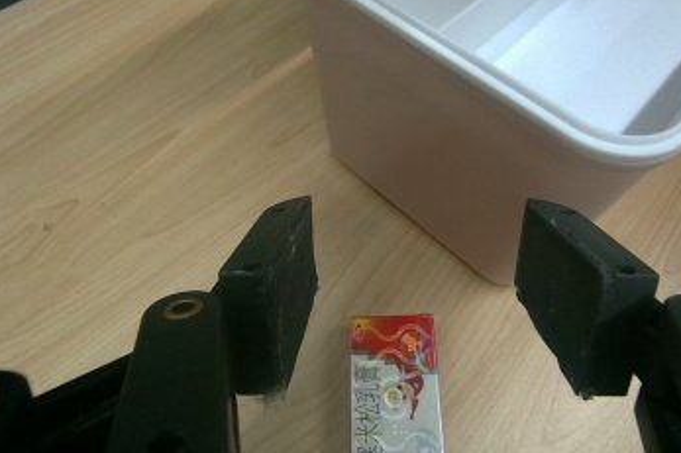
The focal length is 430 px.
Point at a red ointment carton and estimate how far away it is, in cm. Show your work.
Position in the image: (395, 387)
Opposite edges: (352, 384), (437, 383)
Size in pixels = sqrt((437 - 352)**2 + (384 - 383)**2) = 85 px
Actual size ~ 3.7 cm
Depth = focal length * actual size / size in pixels = 430 * 3.7 / 85 = 18.7 cm
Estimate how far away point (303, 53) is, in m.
0.310
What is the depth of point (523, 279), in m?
0.100
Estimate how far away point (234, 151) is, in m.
0.270
